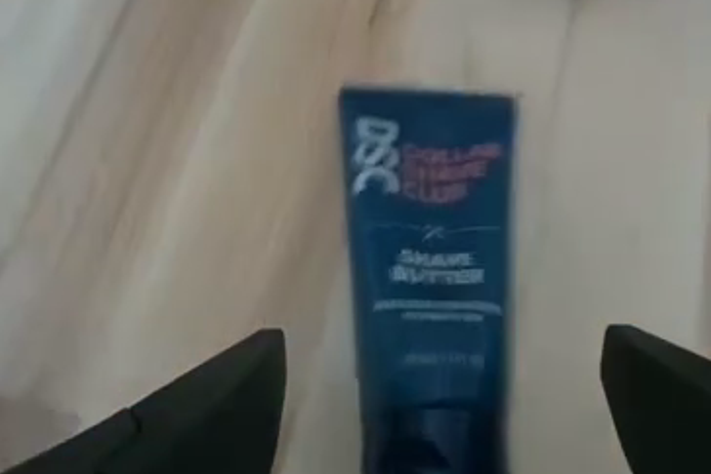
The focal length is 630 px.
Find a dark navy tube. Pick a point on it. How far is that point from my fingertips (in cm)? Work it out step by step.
Where the fingertips would meet: at (453, 347), depth ~ 11.0 cm
Dark navy tube: at (426, 139), depth ~ 15.4 cm
Forward = object depth - fingertip depth = 15.4 - 11.0 = 4.4 cm
Right of the fingertips ~ -0.2 cm
Down from the fingertips ~ -4.3 cm
Total distance = sqrt(forward**2 + right**2 + down**2) = sqrt(4.4**2 + (-0.2)**2 + (-4.3)**2) = 6.2 cm
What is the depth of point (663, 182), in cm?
16.6
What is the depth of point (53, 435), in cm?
13.2
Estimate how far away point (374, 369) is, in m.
0.120
